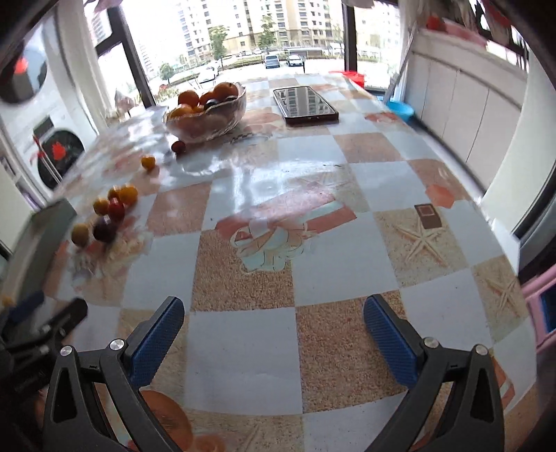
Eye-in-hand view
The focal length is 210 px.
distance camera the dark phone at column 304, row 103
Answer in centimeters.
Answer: Approximately 27.2 centimeters.
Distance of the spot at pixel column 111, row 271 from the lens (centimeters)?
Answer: It's roughly 15.0 centimeters from the lens.
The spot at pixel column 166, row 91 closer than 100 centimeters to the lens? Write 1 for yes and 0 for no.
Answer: 0
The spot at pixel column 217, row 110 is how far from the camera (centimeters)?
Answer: Maybe 22.0 centimeters.
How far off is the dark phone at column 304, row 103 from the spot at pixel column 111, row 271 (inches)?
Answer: Roughly 12.7 inches.
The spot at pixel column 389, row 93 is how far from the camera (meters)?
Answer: Roughly 1.162 meters.
